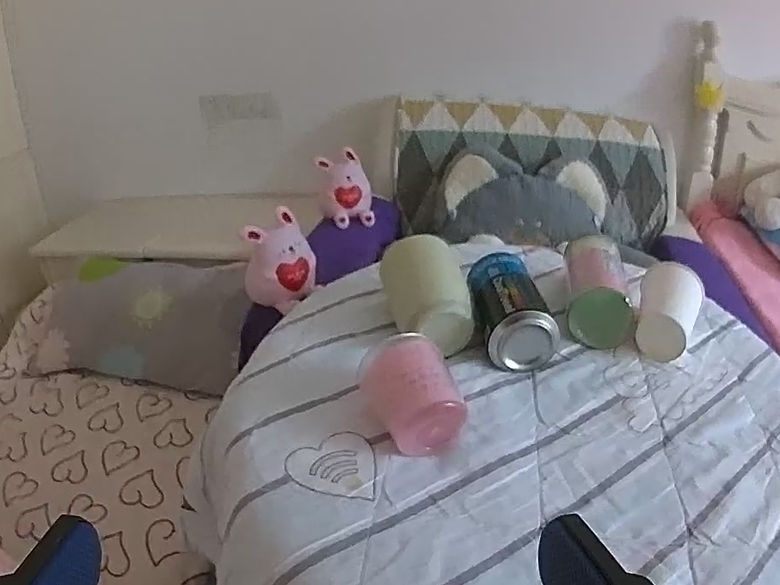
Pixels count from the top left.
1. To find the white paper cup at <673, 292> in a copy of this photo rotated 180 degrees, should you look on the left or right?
left
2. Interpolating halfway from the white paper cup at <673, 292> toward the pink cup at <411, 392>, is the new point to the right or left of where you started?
left
